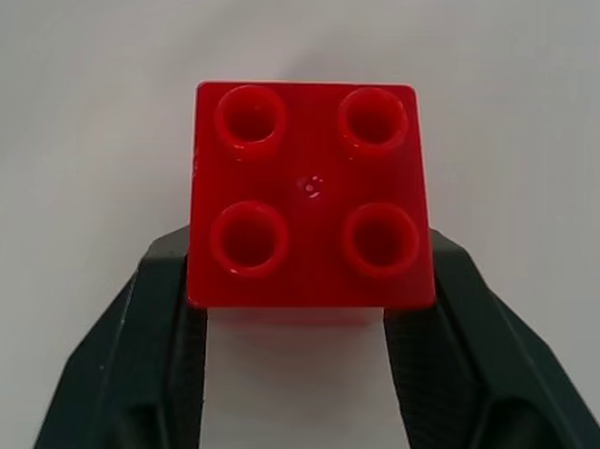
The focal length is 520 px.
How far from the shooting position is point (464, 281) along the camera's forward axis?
73 millimetres

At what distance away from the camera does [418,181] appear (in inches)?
2.88

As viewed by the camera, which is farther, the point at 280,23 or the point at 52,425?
the point at 280,23

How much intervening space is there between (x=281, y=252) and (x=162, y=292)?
1.7 centimetres

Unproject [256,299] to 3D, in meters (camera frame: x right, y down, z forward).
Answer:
(-0.006, 0.010, 0.068)

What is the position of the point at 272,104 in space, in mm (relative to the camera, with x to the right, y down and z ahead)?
(-4, -17, 71)

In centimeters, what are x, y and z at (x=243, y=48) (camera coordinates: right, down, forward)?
(-1.3, -4.1, 11.7)

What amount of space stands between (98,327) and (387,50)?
8.8 cm

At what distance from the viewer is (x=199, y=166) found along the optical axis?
0.071 m

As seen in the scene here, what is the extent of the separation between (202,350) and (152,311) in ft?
0.054

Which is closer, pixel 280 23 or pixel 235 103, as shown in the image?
pixel 235 103

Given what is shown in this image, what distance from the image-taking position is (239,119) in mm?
73

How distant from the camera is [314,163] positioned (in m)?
0.072

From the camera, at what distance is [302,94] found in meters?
0.074

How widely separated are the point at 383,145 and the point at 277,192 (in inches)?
0.63

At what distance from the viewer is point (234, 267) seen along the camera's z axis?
67 millimetres

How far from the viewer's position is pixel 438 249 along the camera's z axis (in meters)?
0.078

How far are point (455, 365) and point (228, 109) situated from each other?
4.4cm

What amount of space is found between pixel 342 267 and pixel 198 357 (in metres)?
0.026

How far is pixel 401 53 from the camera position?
0.117 m
